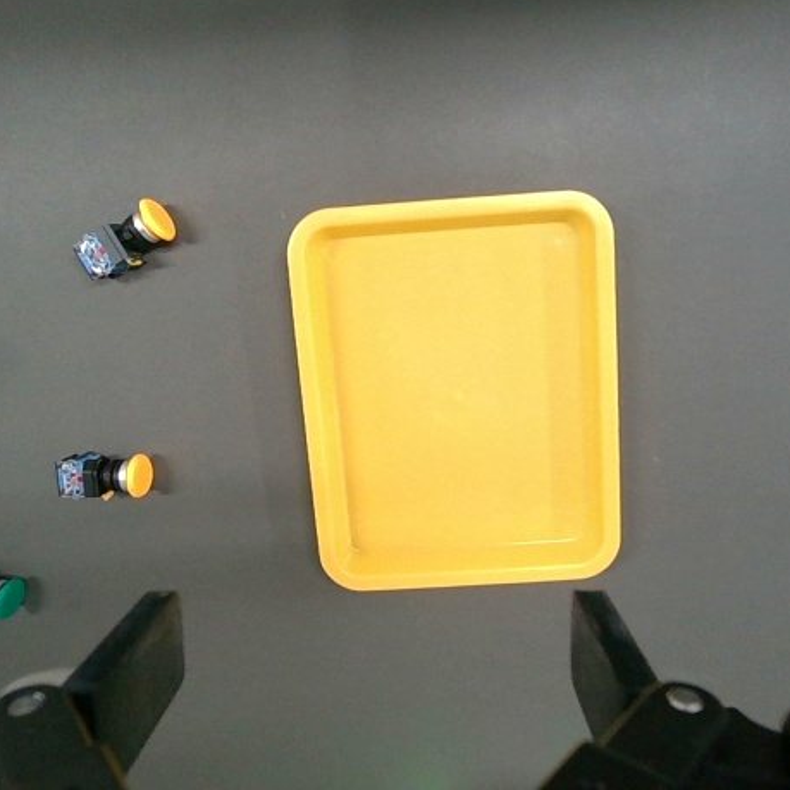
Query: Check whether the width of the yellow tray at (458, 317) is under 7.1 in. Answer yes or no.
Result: no
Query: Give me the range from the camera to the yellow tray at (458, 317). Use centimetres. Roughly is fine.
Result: About 58 cm.
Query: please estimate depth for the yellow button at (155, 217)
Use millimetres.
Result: The camera is 554 mm from the yellow button at (155, 217).
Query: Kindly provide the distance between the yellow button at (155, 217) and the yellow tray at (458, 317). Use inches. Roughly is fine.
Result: Straight line: 11 in.
